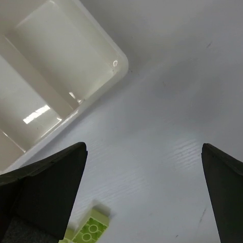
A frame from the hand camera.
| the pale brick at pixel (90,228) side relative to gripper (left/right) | Left. |
